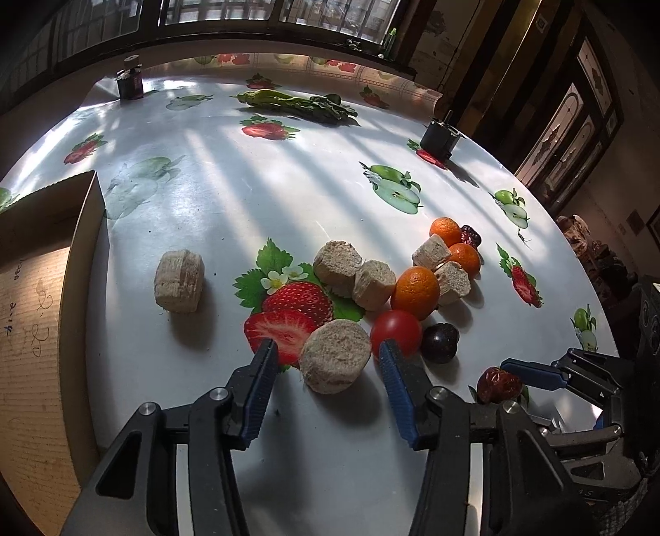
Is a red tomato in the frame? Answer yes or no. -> Yes
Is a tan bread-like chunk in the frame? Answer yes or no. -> Yes
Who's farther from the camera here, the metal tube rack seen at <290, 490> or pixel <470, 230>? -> Not found
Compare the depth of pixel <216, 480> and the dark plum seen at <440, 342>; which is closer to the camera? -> pixel <216, 480>
